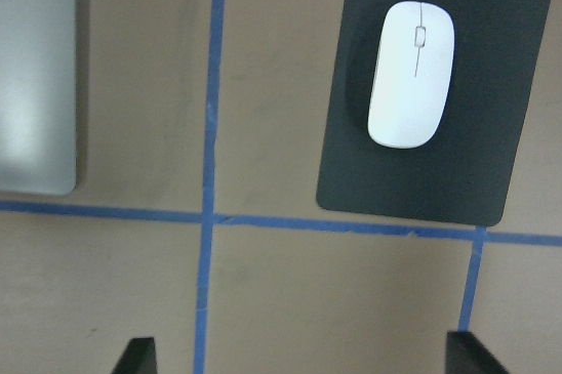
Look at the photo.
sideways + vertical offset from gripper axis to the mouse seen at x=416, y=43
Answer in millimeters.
104 mm right and 133 mm up.

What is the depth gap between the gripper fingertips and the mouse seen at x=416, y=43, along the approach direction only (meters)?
0.216 m.

